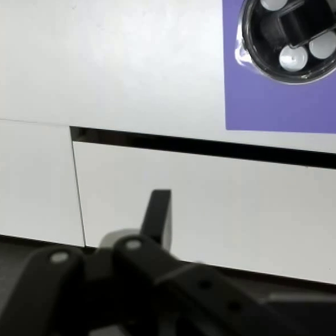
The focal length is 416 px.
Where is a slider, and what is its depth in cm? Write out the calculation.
Pixel: (306, 19)
Endpoints: (298, 5), (316, 35)
Apparent size = √((316 − 298)² + (35 − 5)²) = 35 px
True size ≈ 2.4 cm
Depth = focal length × true size ÷ apparent size = 416 × 2.4 ÷ 35 = 28.5 cm
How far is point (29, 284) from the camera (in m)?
0.097
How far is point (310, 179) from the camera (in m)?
0.457
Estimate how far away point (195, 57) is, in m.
0.423
